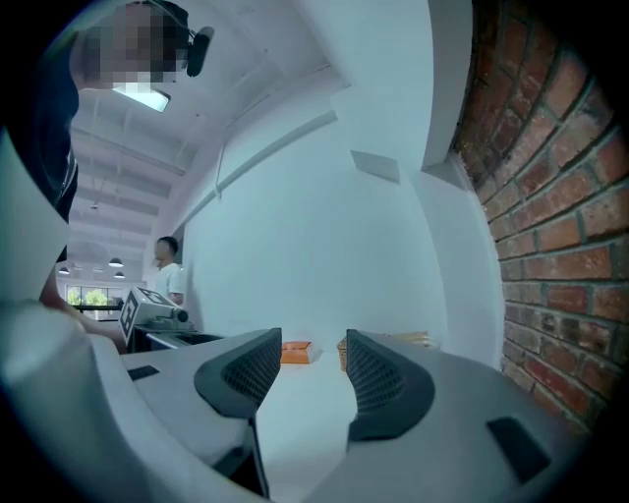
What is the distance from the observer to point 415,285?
51.4 centimetres

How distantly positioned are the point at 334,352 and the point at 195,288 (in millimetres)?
1544

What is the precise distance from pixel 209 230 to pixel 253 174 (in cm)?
70.9

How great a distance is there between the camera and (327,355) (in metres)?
0.621

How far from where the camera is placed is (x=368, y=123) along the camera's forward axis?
0.529 metres

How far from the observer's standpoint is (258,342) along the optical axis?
7.9 cm

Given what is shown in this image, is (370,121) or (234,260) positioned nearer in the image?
(370,121)

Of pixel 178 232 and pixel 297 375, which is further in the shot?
pixel 178 232

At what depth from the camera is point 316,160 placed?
0.802 m

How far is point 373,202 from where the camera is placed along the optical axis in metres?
0.630

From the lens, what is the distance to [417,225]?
1.649 feet

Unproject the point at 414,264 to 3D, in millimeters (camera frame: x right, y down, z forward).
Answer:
(397, 44, 527)

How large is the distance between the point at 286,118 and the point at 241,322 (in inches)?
62.43

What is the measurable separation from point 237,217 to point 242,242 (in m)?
0.232

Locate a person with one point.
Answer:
[167, 270]

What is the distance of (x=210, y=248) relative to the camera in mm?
1222

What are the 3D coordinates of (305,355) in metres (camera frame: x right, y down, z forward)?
(-0.041, 0.441, 0.571)

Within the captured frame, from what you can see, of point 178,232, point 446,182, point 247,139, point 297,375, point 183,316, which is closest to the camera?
point 183,316
